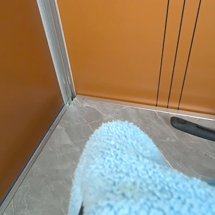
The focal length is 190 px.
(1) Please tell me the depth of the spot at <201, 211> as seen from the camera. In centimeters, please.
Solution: Somewhere near 6.8 cm.
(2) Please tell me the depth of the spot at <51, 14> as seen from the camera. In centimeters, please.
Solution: Somewhere near 56.9 cm.
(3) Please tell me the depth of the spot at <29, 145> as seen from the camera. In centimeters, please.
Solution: Somewhere near 59.4 cm.
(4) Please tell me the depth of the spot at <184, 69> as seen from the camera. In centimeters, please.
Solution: Somewhere near 58.2 cm.
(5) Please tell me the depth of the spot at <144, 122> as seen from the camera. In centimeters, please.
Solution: Somewhere near 62.4 cm.
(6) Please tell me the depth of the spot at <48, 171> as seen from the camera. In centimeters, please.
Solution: Somewhere near 52.4 cm.
